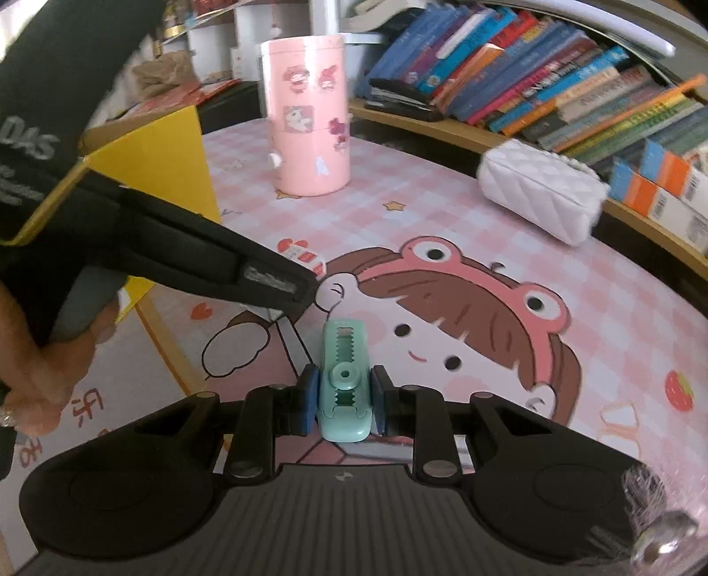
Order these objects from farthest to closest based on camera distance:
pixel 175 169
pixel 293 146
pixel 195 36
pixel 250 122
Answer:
pixel 195 36, pixel 250 122, pixel 293 146, pixel 175 169

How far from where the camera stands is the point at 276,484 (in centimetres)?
5.2

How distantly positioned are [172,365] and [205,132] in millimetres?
567

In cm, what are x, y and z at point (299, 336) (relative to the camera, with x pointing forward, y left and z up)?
(19.4, 2.5, -2.5)

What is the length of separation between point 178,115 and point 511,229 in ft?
0.987

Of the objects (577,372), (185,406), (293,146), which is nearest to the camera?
(185,406)

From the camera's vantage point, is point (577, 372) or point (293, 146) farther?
point (293, 146)

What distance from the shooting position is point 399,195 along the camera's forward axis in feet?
1.048

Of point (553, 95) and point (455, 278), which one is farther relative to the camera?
point (553, 95)

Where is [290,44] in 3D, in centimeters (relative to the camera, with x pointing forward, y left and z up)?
(21.9, 4.5, 21.3)

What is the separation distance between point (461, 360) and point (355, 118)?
45.0 centimetres

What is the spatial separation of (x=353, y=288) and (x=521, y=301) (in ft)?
0.393

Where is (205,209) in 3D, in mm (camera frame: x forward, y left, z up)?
(266, 121, 74)

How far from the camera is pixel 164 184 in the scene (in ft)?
0.706

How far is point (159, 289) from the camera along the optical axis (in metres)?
0.230

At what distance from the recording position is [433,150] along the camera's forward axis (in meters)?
0.407

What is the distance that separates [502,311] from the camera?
202mm

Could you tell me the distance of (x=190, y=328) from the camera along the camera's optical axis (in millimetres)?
201

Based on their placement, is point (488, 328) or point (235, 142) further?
point (235, 142)

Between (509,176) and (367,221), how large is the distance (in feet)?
0.457

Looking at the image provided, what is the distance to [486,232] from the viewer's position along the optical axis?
26.9 cm

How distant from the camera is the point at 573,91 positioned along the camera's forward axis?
0.266 m

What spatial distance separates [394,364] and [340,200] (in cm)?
19.0
